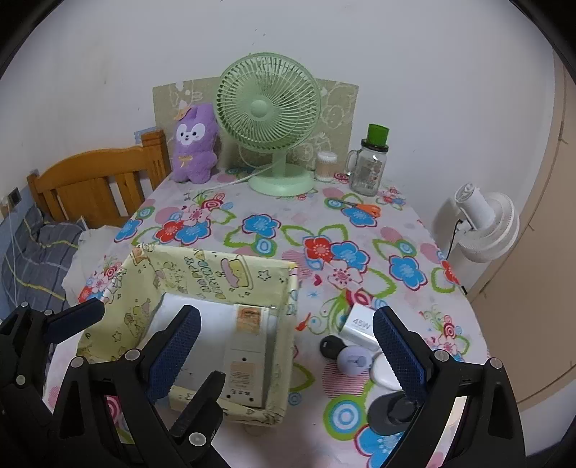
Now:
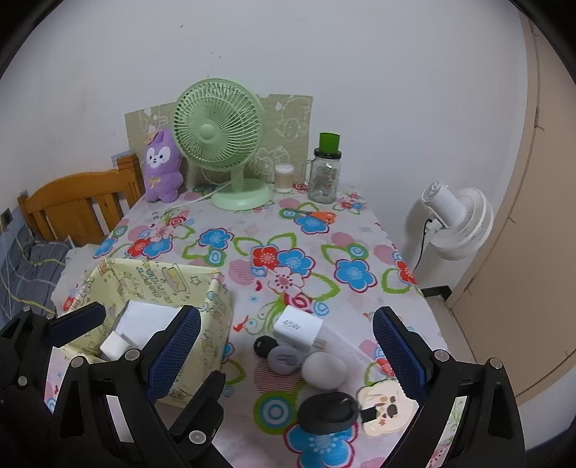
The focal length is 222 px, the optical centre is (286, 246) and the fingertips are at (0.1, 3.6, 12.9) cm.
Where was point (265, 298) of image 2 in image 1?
[326, 294]
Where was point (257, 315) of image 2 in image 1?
[319, 312]
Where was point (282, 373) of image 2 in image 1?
[351, 375]
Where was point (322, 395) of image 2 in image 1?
[388, 395]
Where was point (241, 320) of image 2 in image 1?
[303, 318]
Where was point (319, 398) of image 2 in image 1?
[385, 398]
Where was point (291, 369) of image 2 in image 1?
[361, 371]
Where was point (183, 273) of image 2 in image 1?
[249, 267]
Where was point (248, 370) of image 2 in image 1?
[316, 374]
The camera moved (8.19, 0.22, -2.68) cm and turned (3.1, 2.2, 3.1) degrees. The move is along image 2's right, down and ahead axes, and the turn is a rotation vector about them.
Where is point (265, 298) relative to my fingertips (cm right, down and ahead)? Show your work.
Match in image 1: (326, 294)
Lens distortion: small
Corrected for the turn = (326, 294) rotated by (-3.1, -2.2, -3.1) degrees = (321, 304)
Disparity in x = 321 − 265 = 56 px
Pixels from centre = 321 − 286 = 35 px
Depth = (focal length × move right − pixels from centre × move ahead) ÷ disparity = (222 × 8.19 − 35 × (-2.68)) ÷ 56 = (1818.18 − (-93.8)) ÷ 56 = 1911.98 ÷ 56 = 34.1 cm
Right of the camera ≈ -3.2 cm
Down from the camera ≈ 8.2 cm
From the fingertips = (right, down, depth) − fingertips = (-3.2, 8.2, 34.1) − (0.1, 3.6, 12.9) = (-3.3, 4.6, 21.2) cm
Between the fingers? no
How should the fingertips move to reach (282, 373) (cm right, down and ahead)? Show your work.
Match in image 1: (351, 375)
Lens distortion: too large to triangulate
Depth ≈ 24.1 cm
Right of the camera ≈ -0.5 cm
Down from the camera ≈ 15.6 cm
From the fingertips = (right, down, depth) − fingertips = (-0.5, 15.6, 24.1) − (0.1, 3.6, 12.9) = (-0.6, 12.0, 11.2) cm
Between the fingers? no
